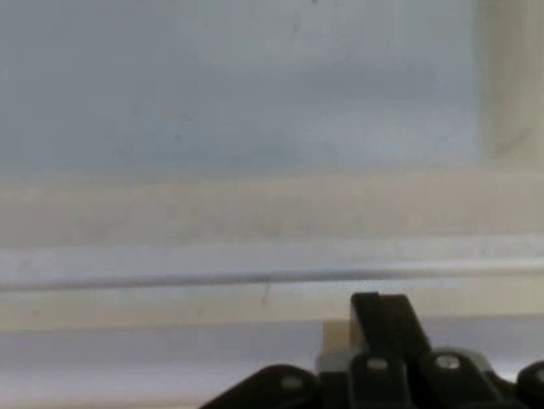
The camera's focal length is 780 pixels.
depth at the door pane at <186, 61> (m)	0.364
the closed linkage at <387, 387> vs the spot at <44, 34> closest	closed linkage at <387, 387>
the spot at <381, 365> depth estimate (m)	0.136
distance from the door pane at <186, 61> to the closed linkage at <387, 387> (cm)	26.1
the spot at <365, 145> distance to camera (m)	0.352
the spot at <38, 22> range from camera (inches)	14.5
